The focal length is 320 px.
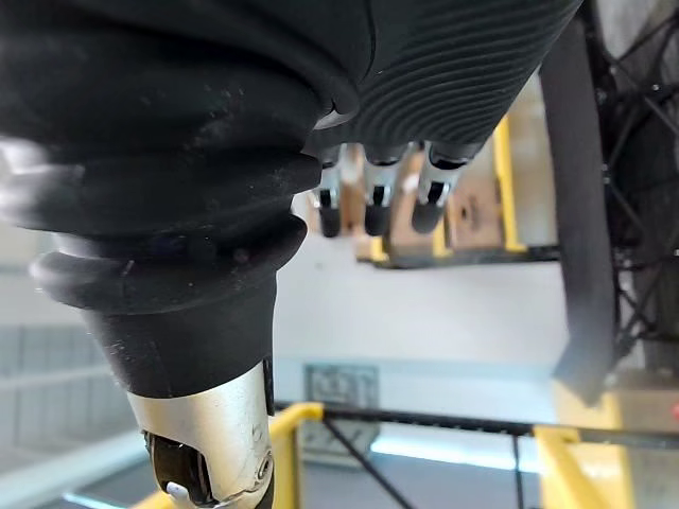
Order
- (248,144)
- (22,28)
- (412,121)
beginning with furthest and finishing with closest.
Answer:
(412,121) → (248,144) → (22,28)

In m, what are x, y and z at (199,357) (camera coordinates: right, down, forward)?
(-0.029, 0.020, 0.071)

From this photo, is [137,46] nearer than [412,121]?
Yes

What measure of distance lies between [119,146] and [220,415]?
65mm

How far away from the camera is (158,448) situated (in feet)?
0.265

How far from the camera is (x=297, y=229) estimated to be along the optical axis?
0.236 feet

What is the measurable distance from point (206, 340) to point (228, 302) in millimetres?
11

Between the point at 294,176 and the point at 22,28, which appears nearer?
the point at 22,28

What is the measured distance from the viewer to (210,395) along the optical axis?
77mm

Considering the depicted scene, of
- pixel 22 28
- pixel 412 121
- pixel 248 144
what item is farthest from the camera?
pixel 412 121

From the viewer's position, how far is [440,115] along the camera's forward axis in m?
0.079

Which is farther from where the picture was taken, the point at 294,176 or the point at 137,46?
the point at 294,176

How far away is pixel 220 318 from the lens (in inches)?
2.69

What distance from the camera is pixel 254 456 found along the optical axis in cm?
9.3

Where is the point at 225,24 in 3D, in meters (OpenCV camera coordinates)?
(-0.014, -0.030, 0.040)

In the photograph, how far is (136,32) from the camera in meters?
0.038

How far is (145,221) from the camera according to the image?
0.164 ft

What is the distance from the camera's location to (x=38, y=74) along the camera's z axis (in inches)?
1.44

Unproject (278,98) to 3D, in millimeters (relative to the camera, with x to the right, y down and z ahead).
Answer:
(-9, -27, 52)

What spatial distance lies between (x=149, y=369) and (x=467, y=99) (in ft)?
0.301

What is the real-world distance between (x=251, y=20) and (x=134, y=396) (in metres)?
0.078

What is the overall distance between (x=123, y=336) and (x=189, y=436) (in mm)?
34
